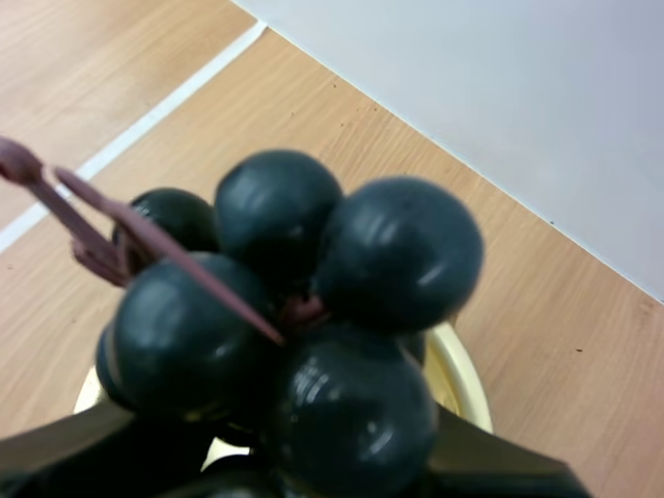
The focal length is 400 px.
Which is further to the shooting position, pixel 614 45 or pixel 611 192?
pixel 611 192

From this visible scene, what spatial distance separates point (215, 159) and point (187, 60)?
0.092 meters

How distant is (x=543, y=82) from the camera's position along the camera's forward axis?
0.234 metres

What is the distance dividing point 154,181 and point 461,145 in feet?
0.693

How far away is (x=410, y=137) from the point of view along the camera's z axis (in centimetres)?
28.7

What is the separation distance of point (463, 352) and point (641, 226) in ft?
0.508

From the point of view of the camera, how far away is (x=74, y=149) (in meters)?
0.276

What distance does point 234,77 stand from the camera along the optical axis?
0.301 m

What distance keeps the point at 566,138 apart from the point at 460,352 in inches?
6.24

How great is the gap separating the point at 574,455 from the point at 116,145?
1.134 feet

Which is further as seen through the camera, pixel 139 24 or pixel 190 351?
pixel 139 24

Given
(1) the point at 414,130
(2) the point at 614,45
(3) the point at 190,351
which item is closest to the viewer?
(3) the point at 190,351

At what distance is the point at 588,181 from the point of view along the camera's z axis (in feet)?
0.787

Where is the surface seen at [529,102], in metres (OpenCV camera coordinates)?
(0.119, -0.092, 0.243)

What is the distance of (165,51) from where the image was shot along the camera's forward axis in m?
0.307

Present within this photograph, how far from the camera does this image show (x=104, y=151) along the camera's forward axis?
0.276 metres

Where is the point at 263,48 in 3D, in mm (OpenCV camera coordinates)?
(-56, -160, 311)

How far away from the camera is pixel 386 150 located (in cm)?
28.3

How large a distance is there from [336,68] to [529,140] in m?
0.148

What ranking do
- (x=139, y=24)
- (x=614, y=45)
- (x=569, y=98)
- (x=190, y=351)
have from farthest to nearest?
(x=139, y=24) → (x=569, y=98) → (x=614, y=45) → (x=190, y=351)

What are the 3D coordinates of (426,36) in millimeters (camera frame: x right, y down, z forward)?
(61, -143, 263)

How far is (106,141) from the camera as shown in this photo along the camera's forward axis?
0.279 metres
